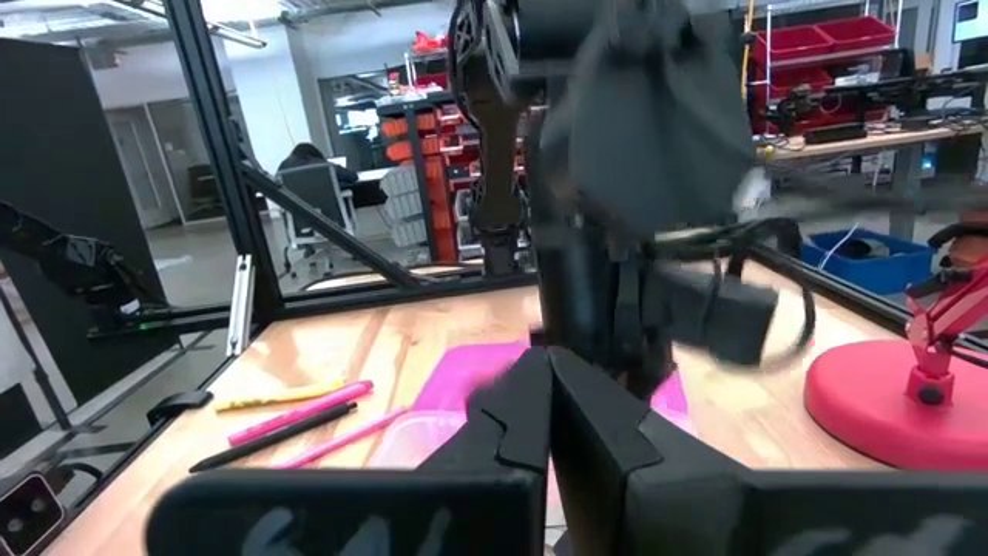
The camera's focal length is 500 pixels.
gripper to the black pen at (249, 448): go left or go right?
Left for the black pen at (249, 448).
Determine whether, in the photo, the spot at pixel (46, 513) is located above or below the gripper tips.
In the photo, the spot at pixel (46, 513) is below the gripper tips.
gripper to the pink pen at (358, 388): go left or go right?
Left for the pink pen at (358, 388).
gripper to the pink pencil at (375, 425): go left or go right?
Left for the pink pencil at (375, 425).
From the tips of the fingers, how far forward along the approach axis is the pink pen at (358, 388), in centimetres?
33.1 cm or so.
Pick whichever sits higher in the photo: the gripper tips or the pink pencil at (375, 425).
In the photo, the gripper tips appear higher than the pink pencil at (375, 425).
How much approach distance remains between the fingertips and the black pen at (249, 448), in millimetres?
Approximately 254 mm.
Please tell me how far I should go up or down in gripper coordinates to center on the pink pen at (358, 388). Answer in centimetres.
Go 21.9 cm down.
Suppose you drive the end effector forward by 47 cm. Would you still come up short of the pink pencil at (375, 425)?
no
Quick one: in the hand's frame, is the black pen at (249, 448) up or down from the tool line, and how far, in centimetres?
You'd move 23.0 cm down.
